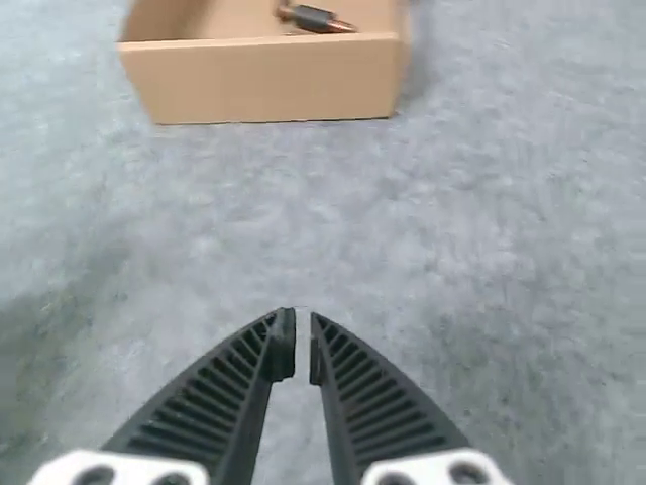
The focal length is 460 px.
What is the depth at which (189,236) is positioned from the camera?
0.963 feet

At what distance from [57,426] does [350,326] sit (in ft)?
0.53

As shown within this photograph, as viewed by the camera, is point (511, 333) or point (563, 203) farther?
point (563, 203)

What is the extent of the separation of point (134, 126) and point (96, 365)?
0.593 ft

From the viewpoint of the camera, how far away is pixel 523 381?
9.20 inches

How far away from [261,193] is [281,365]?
20.0 cm

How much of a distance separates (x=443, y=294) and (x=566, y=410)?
81 mm

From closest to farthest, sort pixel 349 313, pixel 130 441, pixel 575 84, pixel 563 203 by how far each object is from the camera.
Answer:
pixel 130 441, pixel 349 313, pixel 563 203, pixel 575 84

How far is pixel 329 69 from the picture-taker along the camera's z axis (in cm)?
29.9

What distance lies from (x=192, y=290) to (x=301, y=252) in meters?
0.07

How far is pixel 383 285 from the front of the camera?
0.27 metres

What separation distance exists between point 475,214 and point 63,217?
269 millimetres

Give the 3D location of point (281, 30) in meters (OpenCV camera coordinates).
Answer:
(-0.032, -0.177, 0.397)

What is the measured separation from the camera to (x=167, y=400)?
91mm

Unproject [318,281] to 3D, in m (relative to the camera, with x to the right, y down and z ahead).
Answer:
(0.000, 0.027, 0.271)

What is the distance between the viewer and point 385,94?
31.4cm

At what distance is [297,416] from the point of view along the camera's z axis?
0.23 m

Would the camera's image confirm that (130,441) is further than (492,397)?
No

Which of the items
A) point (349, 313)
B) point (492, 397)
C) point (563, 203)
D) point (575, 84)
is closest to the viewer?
point (492, 397)

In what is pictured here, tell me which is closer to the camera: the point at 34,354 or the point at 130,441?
the point at 130,441

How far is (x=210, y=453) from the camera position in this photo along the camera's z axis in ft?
0.27

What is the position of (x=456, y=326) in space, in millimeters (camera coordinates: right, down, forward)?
(75, 49, 251)

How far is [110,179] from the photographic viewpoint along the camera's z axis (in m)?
0.32
